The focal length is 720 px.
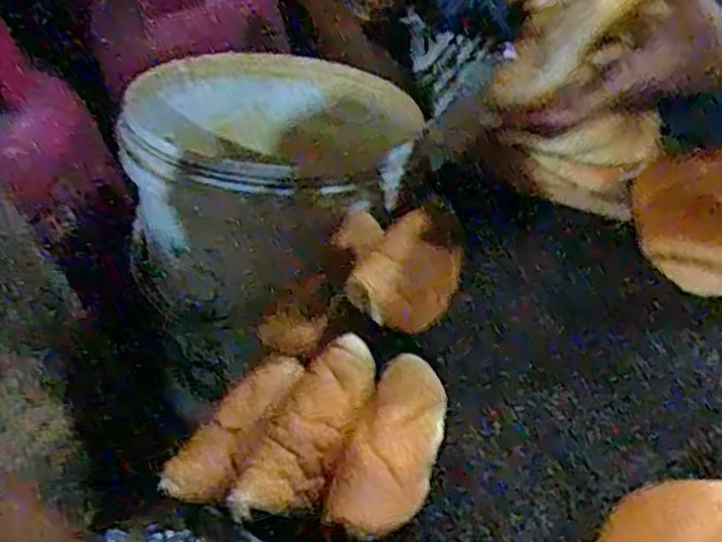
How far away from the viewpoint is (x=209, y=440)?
574 mm

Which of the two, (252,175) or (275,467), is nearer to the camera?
(275,467)

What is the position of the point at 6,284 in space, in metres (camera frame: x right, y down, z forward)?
(-0.281, 0.011, 0.587)

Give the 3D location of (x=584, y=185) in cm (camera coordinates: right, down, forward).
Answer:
(21.9, -8.3, 69.2)

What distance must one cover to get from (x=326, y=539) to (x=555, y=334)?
10.04 inches

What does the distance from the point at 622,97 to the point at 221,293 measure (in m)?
0.39

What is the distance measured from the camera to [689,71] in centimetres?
59.7

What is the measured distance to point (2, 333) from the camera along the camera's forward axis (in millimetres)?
612

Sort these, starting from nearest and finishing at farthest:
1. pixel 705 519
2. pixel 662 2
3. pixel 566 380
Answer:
pixel 705 519, pixel 662 2, pixel 566 380

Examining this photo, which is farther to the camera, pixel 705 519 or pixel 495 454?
pixel 495 454

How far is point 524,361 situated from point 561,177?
192 millimetres

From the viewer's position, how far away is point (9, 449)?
563 mm

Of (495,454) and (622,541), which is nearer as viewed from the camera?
(622,541)

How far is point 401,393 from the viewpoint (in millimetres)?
565

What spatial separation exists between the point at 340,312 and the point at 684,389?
292mm

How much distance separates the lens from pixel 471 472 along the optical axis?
1.801ft

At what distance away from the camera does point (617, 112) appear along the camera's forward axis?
62.3cm

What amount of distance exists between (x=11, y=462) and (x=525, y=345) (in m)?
0.42

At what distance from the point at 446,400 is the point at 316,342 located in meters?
0.13

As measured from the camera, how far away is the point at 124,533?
1.844 ft

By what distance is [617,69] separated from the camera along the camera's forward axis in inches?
23.11

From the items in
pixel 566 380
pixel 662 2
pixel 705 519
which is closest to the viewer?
pixel 705 519

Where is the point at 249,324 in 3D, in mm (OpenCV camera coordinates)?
(-97, 47, 632)
